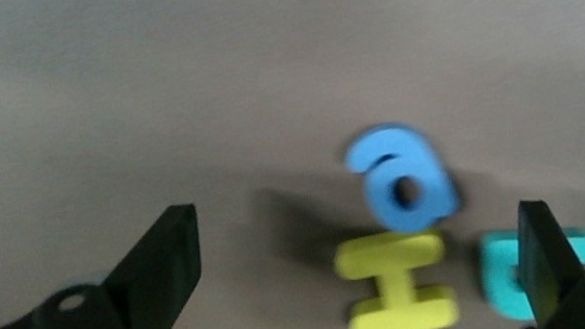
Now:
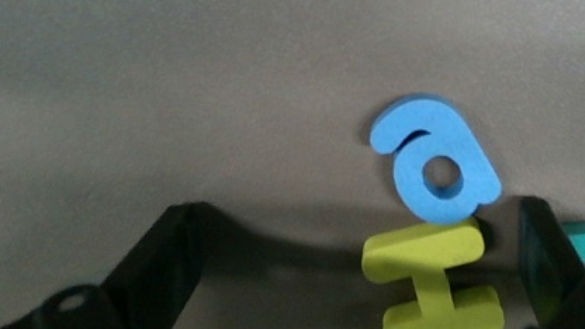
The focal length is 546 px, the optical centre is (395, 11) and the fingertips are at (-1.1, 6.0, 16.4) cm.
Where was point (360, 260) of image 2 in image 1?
[335, 260]
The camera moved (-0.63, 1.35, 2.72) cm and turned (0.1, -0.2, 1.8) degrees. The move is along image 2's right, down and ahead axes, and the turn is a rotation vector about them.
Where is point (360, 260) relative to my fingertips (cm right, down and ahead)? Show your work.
Same point in image 1: (335, 260)
Lens distortion: small
With the camera's turn undone = (335, 260) rotated by (-0.1, 0.2, -1.8) degrees = (345, 263)
Parallax in x = 345 - 360 = -15 px
Pixels from centre = 345 - 395 = -50 px
Depth = (focal length * move right - pixels from centre * move ahead) / parallax = (546 * (-0.63) - (-50) * 2.72) / (-15) = (-343.98 - (-136)) / (-15) = -207.98 / (-15) = 13.9 cm
Right of the camera = (x - centre x) * depth / focal length = (360 - 395) * 13.9 / 546 = -0.9 cm
Down from the camera = (y - centre y) * depth / focal length = (260 - 11) * 13.9 / 546 = 6.3 cm
From the fingertips = (right, down, depth) - fingertips = (-0.9, 6.3, 13.9) - (-1.1, 6.0, 16.4) = (0.2, 0.3, -2.5) cm
Between the fingers? maybe
